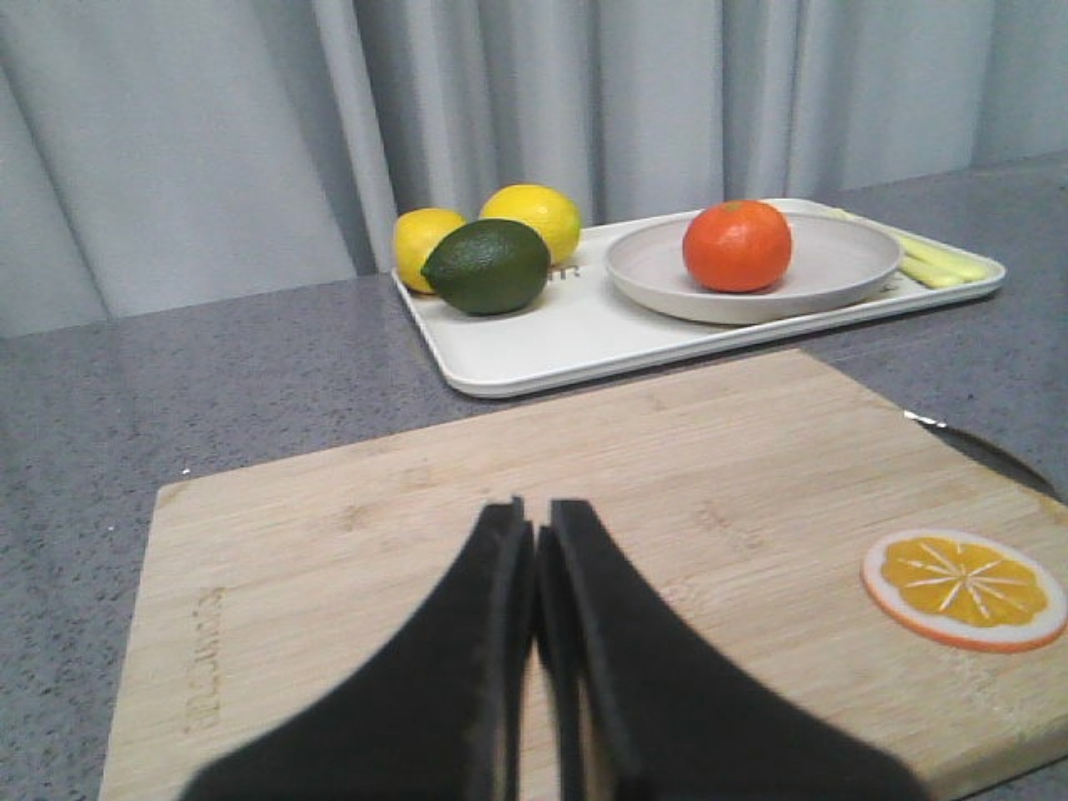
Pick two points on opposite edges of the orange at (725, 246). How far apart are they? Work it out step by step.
Real span ≈ 6.9 cm
Endpoints: (683, 246), (791, 246)
Span in pixels = 791 − 683 = 108 px
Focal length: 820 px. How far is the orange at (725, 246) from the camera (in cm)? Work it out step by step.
Distance from the camera = focal length × real span / span in pixels = 820 × 6.9 / 108 = 52.4 cm
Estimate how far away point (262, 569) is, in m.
0.303
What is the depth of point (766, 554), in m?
0.291
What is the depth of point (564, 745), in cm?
9.1
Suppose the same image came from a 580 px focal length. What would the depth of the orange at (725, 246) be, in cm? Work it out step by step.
Distance from the camera = focal length × real span / span in pixels = 580 × 6.9 / 108 = 37.1 cm
